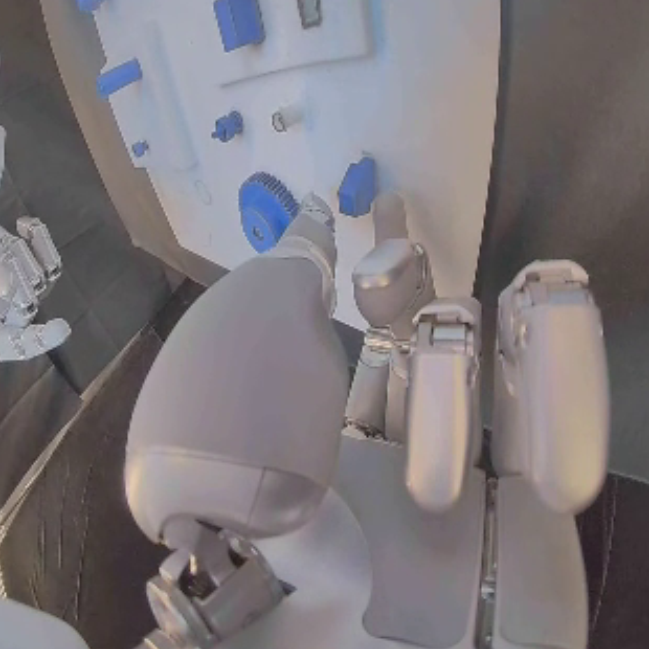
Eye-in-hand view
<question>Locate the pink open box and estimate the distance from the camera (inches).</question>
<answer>Not in this picture</answer>
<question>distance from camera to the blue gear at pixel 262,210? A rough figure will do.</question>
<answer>7 inches</answer>
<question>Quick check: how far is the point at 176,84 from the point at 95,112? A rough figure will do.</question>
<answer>14 inches</answer>
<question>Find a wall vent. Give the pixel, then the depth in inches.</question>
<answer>Not in this picture</answer>
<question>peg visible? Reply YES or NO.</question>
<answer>YES</answer>
